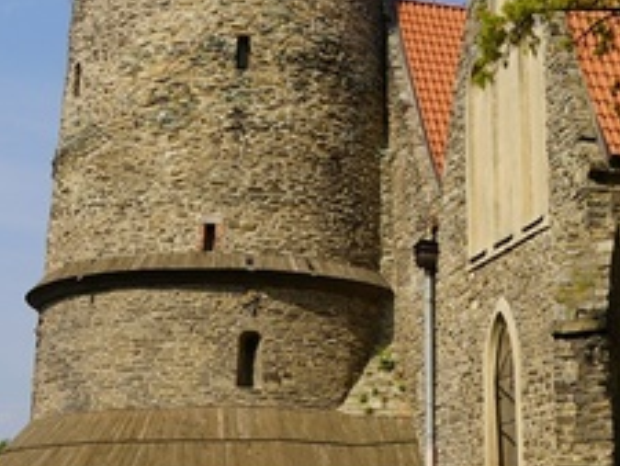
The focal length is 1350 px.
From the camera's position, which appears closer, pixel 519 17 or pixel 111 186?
pixel 519 17

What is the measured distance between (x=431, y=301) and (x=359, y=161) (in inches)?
128

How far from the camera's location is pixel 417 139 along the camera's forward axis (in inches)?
876

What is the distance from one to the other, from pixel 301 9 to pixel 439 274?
5.22 m

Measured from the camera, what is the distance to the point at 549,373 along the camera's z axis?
1644 centimetres

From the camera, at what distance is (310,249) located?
72.1 feet

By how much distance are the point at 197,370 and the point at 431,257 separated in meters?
3.90

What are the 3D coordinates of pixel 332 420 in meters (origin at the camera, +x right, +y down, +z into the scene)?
(0.37, 2.87, 21.27)

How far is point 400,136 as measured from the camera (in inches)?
908

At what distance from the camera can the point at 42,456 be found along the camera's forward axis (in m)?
20.8

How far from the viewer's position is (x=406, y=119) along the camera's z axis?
22.8 metres

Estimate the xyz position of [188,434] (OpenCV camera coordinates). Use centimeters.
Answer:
(-170, 290, 2044)

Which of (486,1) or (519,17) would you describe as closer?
(519,17)

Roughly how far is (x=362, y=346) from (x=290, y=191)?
2768 millimetres

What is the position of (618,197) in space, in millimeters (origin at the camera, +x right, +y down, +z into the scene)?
(3683, -413, 15943)

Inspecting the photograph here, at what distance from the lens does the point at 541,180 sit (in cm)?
1731

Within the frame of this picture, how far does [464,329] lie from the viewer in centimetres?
1974

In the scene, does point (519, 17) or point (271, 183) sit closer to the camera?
point (519, 17)

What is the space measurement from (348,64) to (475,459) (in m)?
7.59

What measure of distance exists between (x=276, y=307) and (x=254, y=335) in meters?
0.54

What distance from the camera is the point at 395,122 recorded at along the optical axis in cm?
2335
